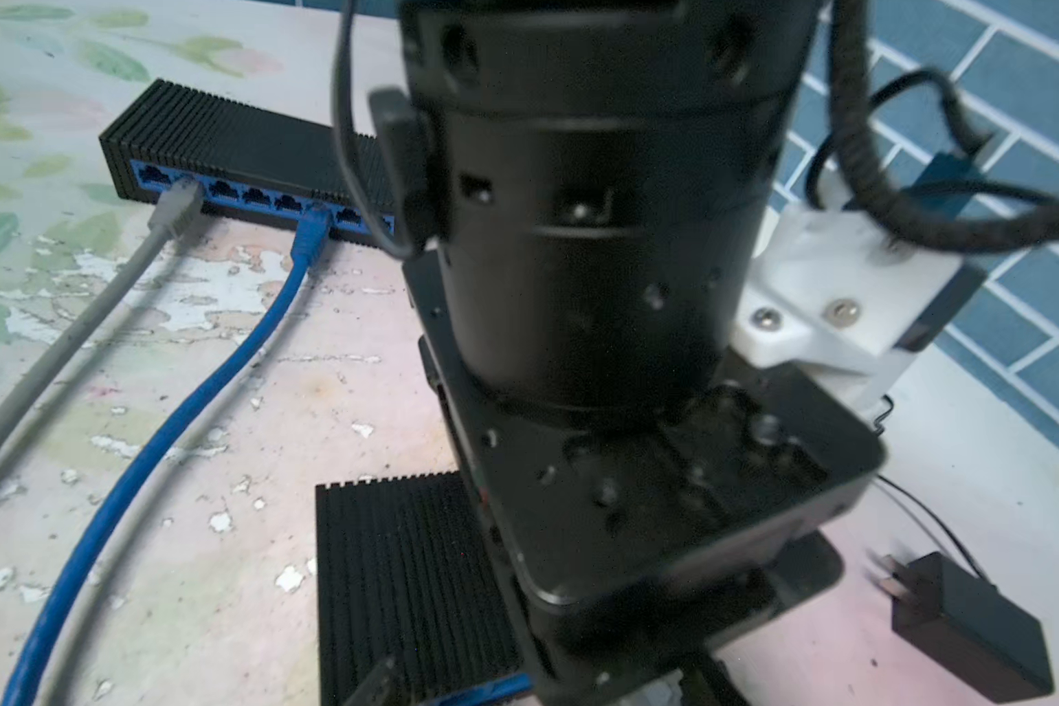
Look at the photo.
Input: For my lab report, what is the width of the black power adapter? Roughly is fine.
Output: About 43mm across.
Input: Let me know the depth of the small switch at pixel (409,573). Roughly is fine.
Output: The depth is 135mm.
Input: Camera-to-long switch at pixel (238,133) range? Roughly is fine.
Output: Depth: 241mm.
